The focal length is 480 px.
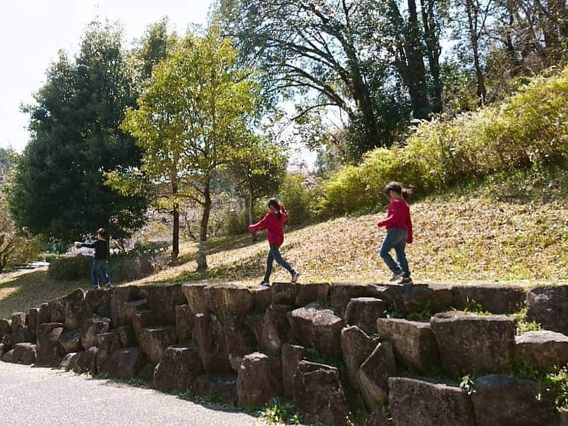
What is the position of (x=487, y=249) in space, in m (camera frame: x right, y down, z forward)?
(2.80, 0.50, 6.68)

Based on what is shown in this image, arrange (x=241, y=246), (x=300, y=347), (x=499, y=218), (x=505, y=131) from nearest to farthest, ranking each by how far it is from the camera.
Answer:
(x=300, y=347)
(x=499, y=218)
(x=505, y=131)
(x=241, y=246)

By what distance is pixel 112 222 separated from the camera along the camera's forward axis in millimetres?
16033

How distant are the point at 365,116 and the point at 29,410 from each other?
1452 centimetres

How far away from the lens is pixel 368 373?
443cm

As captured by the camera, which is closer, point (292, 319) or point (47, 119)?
point (292, 319)

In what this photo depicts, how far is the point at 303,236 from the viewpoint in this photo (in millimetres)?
11575

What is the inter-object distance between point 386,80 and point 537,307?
14787 millimetres

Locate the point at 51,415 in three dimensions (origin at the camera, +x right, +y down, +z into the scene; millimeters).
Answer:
(-2700, 2353, 5596)

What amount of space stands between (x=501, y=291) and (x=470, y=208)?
471 cm

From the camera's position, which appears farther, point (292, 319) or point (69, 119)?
point (69, 119)

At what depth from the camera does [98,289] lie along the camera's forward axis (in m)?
8.62

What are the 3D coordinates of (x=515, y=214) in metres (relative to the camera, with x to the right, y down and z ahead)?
(3.60, 0.03, 7.55)

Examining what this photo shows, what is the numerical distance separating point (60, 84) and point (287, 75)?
8686mm

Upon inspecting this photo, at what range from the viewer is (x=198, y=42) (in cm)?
1086

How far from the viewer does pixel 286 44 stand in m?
18.8

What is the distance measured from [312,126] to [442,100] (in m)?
7.16

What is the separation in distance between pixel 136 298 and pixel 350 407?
4.51 meters

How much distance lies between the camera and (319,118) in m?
22.5

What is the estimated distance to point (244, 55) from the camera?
18269 mm

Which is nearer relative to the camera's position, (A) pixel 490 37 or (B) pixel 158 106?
(B) pixel 158 106

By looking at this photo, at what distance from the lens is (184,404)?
5690mm

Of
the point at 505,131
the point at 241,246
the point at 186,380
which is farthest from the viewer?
the point at 241,246
